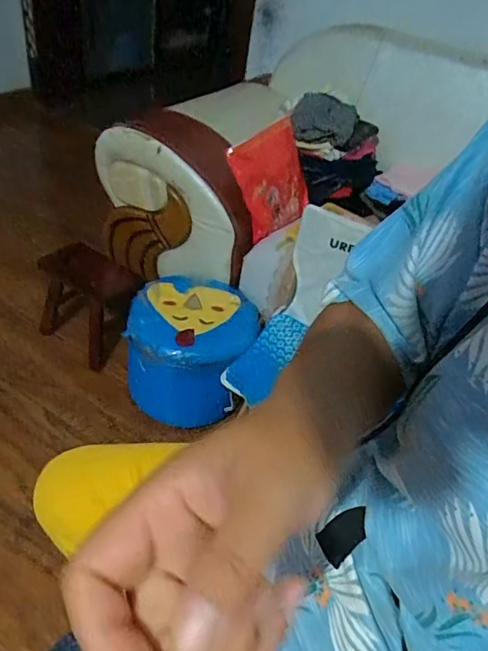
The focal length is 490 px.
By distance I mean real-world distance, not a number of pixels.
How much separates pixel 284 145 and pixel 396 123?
0.454m

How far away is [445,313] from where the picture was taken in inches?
12.49

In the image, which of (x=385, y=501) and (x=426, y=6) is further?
(x=426, y=6)

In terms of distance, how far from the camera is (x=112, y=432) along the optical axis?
1149mm

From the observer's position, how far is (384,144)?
1461 millimetres

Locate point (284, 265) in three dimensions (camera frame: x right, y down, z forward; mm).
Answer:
(100, -149, 1208)

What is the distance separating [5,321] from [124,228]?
1.688ft

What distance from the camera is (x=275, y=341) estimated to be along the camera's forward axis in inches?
45.00

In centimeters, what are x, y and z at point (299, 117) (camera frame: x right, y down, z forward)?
(14.9, -55.8, 131.2)

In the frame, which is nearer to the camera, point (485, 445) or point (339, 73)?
point (485, 445)

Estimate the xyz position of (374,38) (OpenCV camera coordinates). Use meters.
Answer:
(0.399, -0.877, 1.498)

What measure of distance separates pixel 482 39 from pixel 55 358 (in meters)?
1.497

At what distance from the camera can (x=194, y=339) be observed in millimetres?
1114

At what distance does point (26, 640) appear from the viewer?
853 mm

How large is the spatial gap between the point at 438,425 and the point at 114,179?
123.2 cm

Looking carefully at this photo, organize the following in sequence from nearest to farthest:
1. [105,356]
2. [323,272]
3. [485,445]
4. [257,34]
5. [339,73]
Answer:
[485,445]
[323,272]
[105,356]
[339,73]
[257,34]

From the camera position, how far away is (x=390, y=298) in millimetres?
344

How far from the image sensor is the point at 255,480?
172 mm

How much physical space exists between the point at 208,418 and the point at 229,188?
593mm

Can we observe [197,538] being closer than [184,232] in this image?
Yes

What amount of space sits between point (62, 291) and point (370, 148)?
974mm

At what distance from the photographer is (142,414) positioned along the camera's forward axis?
3.840 feet

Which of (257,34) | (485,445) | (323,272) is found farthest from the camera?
(257,34)
